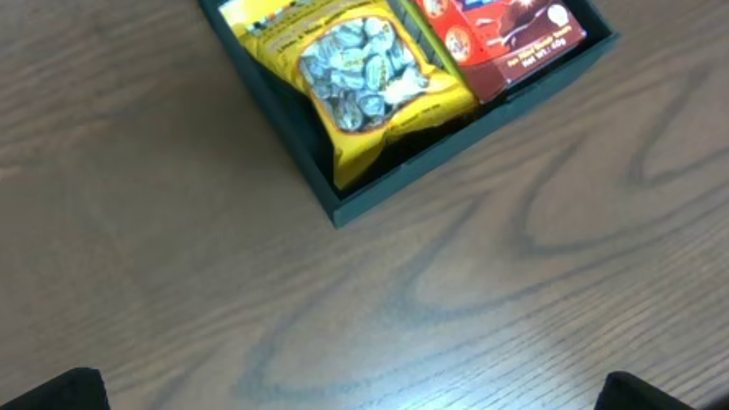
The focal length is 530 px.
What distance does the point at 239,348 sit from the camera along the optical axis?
0.357 m

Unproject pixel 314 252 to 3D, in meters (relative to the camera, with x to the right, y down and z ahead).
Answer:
(-0.035, 0.033, 0.369)

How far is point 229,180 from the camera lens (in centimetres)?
37.6

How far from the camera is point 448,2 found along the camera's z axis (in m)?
0.319

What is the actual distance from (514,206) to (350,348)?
15.1 cm

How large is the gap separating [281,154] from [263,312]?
0.369 ft

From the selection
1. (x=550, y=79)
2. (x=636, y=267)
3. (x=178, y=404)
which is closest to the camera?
(x=550, y=79)

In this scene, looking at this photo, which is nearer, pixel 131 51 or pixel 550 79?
pixel 550 79

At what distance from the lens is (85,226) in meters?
0.368

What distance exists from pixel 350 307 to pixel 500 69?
181mm

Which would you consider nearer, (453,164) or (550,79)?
(550,79)

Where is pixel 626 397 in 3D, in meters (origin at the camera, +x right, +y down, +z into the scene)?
(0.042, 0.031, 0.085)

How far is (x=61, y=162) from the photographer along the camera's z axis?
0.375 m

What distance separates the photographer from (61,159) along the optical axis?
37.6cm

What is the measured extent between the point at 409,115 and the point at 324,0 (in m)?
0.102

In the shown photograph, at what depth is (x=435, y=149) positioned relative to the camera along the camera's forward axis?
1.014 feet

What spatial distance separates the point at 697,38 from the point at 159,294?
17.13 inches

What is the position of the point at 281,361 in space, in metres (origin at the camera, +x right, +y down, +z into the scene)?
(-0.056, 0.106, 0.356)

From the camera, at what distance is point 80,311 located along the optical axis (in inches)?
14.11

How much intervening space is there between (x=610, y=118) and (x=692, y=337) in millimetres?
162

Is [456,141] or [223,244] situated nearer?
[456,141]

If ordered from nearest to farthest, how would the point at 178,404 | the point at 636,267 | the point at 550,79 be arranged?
the point at 550,79 → the point at 178,404 → the point at 636,267

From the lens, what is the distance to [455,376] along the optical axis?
35.8 cm
